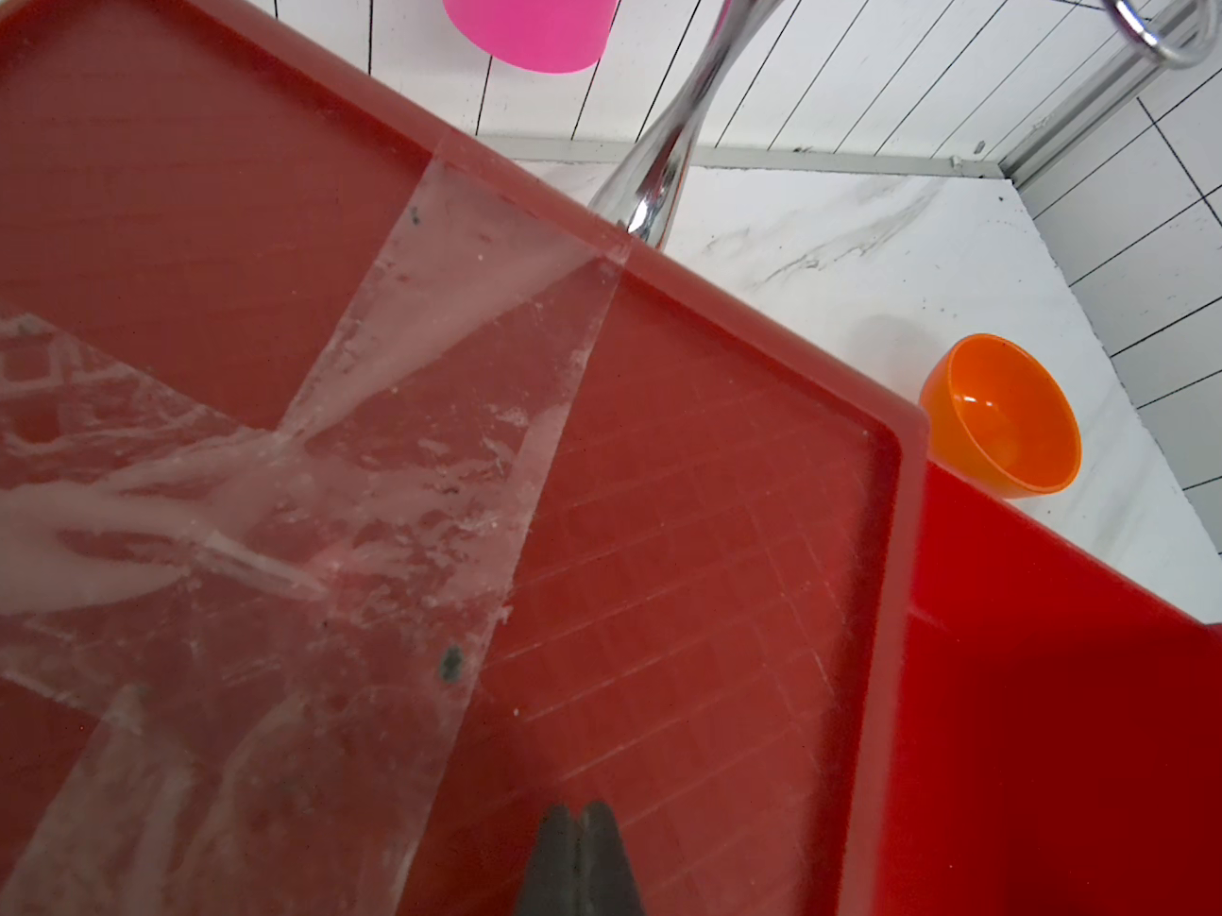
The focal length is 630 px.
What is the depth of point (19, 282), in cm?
10.3
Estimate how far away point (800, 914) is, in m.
0.097
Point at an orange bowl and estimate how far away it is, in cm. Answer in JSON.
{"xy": [1000, 417], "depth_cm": 46.8}
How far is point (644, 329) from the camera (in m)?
0.130
